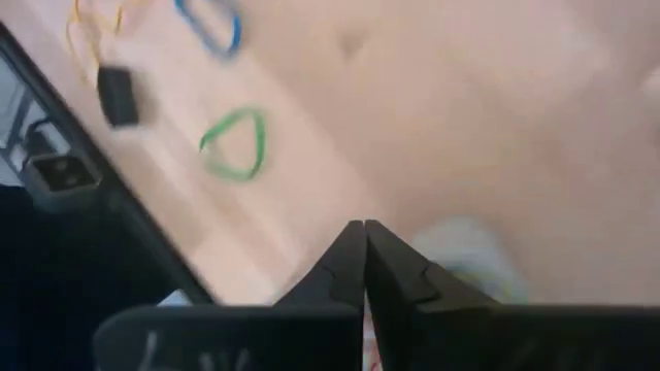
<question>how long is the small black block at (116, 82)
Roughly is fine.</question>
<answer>around 5 cm</answer>
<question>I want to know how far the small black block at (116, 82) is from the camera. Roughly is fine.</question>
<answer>around 28 cm</answer>
